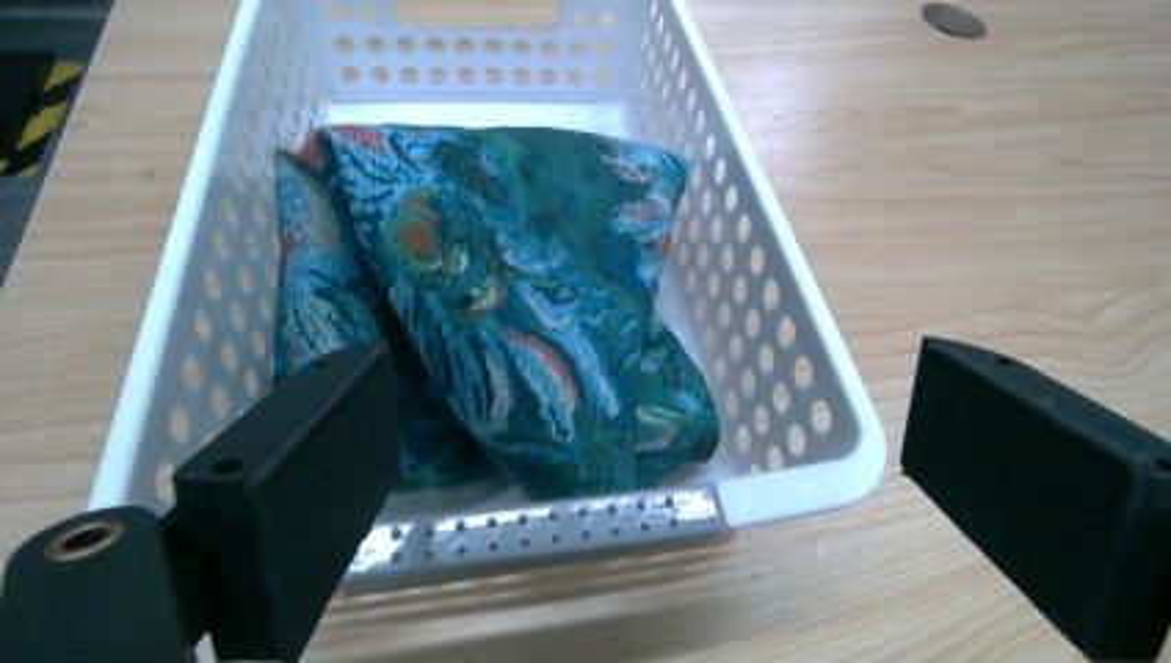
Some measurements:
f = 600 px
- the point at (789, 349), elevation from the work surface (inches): 2.4
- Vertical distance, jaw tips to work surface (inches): 4.1
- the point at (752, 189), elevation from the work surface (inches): 2.9
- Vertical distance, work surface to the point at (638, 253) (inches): 2.2
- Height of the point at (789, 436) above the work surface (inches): 1.8
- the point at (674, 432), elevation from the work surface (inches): 1.4
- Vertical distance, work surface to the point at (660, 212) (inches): 2.1
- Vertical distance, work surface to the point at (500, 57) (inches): 1.1
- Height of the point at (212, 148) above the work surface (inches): 2.9
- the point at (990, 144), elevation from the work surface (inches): 0.0
